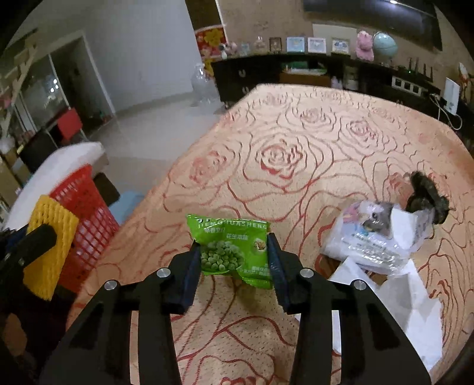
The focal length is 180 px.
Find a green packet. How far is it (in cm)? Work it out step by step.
Pixel: (233, 245)
Opposite edges: (227, 273), (232, 219)
Apparent span = sqrt((232 - 227)**2 + (273 - 219)**2) = 54 px
Real span ~ 3.5 cm
Depth = focal length * real span / apparent span = 180 * 3.5 / 54 = 11.7 cm
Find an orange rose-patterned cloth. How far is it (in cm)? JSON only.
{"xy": [292, 154], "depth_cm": 22.7}
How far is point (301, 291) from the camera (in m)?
0.068
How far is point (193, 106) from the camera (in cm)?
171.9
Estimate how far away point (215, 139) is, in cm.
29.1
